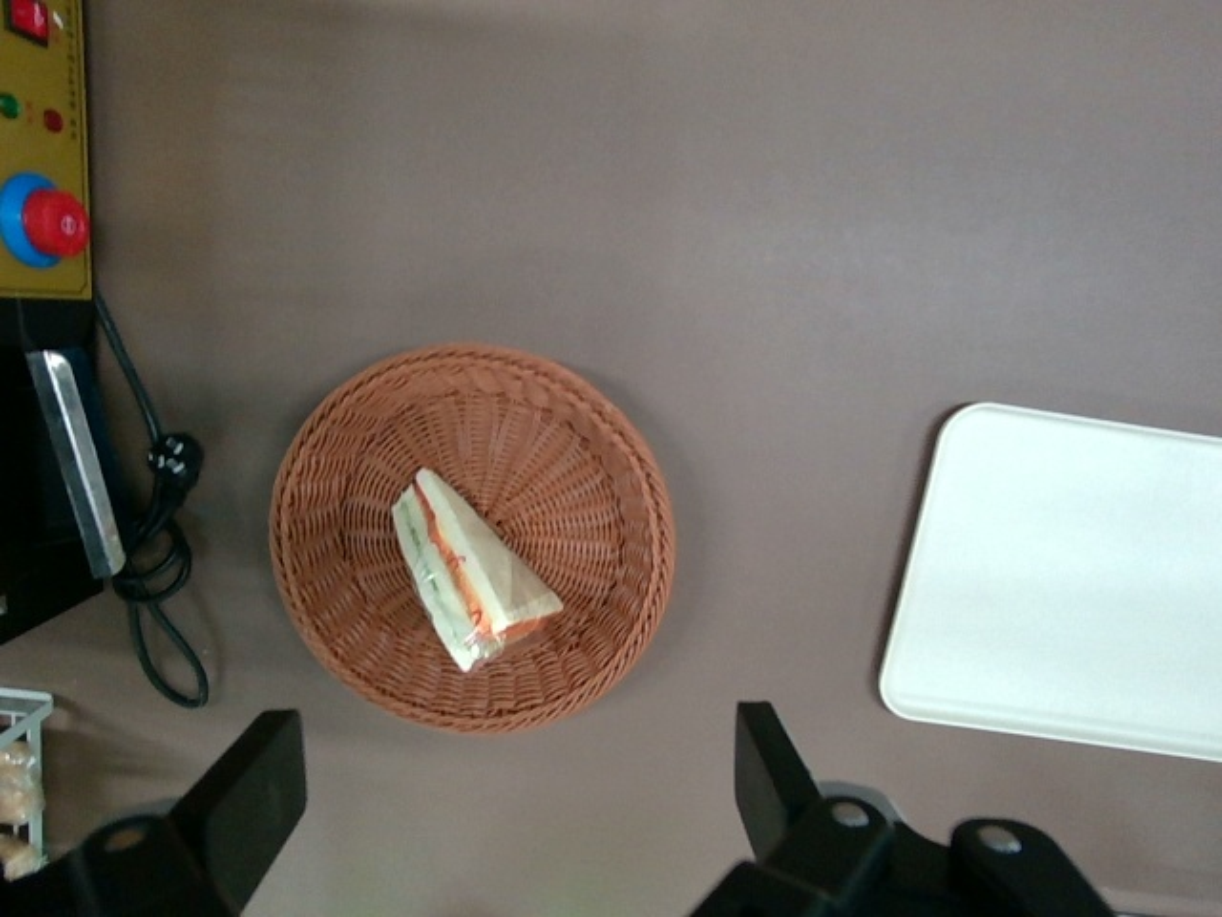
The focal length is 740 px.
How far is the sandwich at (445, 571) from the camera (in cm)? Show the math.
True size ~ 6.9 cm
Opposite edges: (417, 591), (497, 536)
Apparent size = sqrt((497 - 417)**2 + (591 - 536)**2) = 97 px
Distance from the camera = focal length * true size / apparent size = 740 * 6.9 / 97 = 52.6 cm
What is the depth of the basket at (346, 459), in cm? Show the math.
True size ~ 29.1 cm
Opposite edges: (270, 538), (674, 538)
Apparent size = 674 - 270 = 404 px
Distance from the camera = focal length * true size / apparent size = 740 * 29.1 / 404 = 53.3 cm
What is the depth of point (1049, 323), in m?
0.548
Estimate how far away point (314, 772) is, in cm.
63.6
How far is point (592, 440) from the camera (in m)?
0.547
